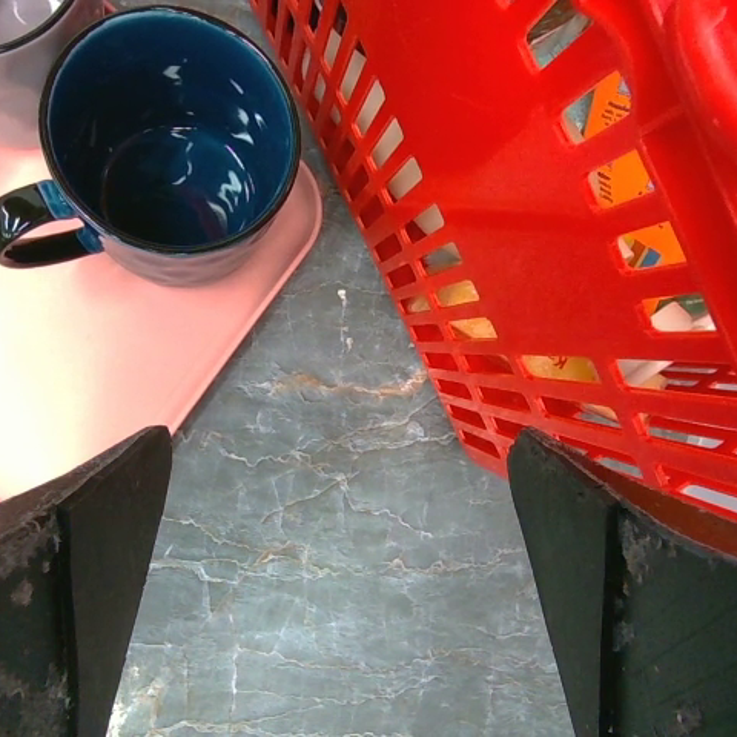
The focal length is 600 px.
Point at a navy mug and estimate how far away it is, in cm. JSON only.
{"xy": [169, 126], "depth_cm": 27.8}
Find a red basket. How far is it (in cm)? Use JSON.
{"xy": [429, 95], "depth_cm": 17.9}
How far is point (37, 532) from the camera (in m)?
0.087
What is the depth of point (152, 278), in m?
0.269
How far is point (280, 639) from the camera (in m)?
0.297
